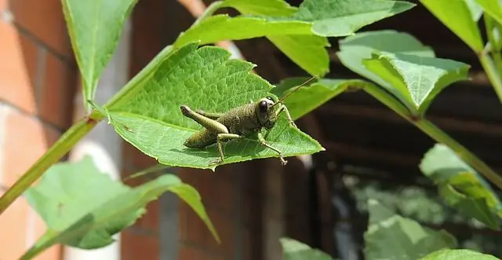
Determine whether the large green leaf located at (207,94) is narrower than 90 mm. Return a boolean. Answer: true
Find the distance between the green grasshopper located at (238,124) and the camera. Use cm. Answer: 36.7 cm
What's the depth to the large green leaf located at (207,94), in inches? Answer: 13.3 in
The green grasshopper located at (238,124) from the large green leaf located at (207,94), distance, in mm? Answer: 33 mm
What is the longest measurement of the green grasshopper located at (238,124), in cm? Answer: 5.3 cm
